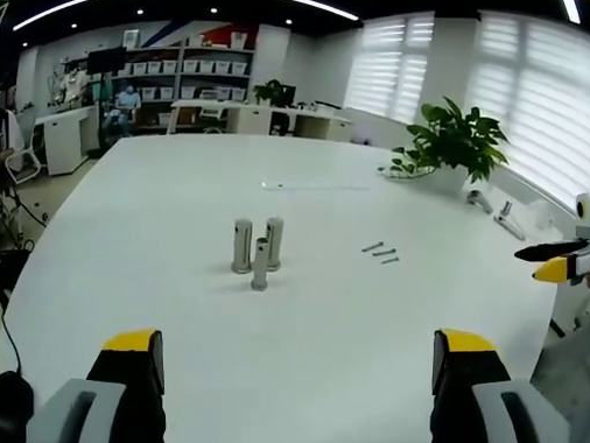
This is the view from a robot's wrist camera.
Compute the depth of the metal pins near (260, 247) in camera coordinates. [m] 0.25 meters
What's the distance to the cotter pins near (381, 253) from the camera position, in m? 0.38 meters
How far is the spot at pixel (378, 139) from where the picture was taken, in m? 3.33 meters
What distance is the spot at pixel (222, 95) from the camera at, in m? 4.31 meters
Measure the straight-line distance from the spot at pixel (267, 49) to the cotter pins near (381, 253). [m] 5.40 meters
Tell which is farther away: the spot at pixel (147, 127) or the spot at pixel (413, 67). the spot at pixel (147, 127)
